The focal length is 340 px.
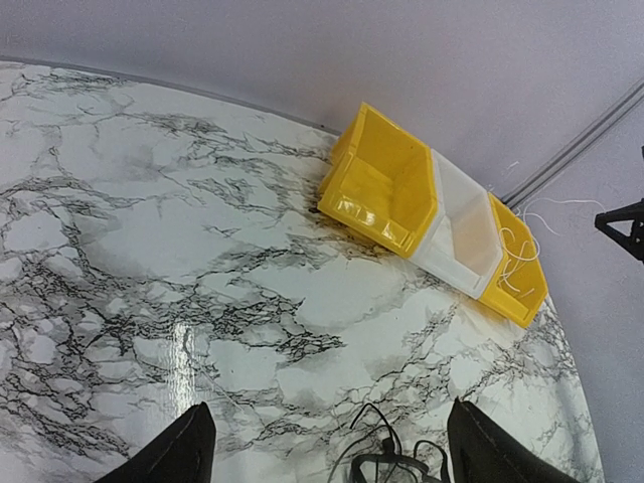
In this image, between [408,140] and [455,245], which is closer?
[408,140]

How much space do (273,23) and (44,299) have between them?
390mm

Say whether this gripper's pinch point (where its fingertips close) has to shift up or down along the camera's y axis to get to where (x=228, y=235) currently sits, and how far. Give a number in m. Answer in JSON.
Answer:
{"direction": "up", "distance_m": 0.065}

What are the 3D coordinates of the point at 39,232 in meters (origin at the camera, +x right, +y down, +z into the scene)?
(-0.236, -0.013, 0.208)

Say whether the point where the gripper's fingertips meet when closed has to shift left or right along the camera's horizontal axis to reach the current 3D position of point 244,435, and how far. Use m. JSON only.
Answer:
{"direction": "left", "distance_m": 0.063}

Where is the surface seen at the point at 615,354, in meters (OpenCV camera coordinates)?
(0.592, 0.220, 0.504)

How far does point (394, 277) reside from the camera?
1.286 ft

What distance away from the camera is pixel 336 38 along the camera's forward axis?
393 mm

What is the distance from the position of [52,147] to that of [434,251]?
0.427m

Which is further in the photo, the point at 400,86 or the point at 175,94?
the point at 400,86

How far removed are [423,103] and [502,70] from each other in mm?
153

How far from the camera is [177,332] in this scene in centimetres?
23.6

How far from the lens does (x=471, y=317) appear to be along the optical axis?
429 millimetres

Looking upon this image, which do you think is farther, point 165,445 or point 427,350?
point 427,350

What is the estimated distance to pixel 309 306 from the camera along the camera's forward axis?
311mm

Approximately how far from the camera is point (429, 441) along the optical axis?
0.291 m

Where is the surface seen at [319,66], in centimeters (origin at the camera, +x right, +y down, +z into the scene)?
(-1.3, -25.3, 42.9)

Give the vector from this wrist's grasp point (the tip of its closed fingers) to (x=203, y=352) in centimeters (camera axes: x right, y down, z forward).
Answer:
(-9.6, 2.6, 14.5)

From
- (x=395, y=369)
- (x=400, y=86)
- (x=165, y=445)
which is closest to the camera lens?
(x=165, y=445)

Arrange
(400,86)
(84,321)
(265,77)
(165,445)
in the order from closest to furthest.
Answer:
(165,445), (84,321), (265,77), (400,86)

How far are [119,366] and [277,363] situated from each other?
0.410ft

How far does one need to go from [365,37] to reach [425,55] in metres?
0.098

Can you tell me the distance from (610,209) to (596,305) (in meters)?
0.210

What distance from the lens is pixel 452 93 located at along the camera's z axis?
493 millimetres

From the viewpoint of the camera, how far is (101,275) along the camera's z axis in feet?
0.734

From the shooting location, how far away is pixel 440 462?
283mm

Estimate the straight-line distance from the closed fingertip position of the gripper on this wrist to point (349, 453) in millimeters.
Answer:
196
